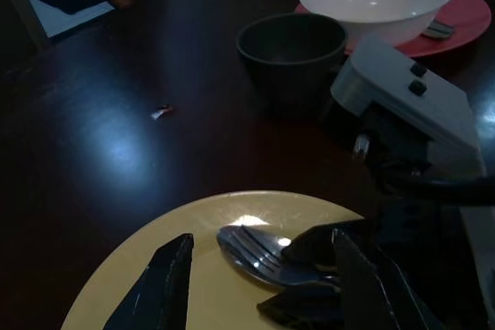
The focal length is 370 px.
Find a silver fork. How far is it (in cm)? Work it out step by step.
Location: (243, 243)
Opposite edges: (218, 231), (309, 284)
Span in the image = sqrt((309 - 218)^2 + (284 - 231)^2) = 105 px
Actual span ≈ 6.7 cm
Distance = focal length * actual span / span in the image = 370 * 6.7 / 105 = 23.6 cm
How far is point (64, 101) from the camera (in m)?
0.405
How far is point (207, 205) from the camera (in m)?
0.255
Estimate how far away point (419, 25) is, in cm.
33.4
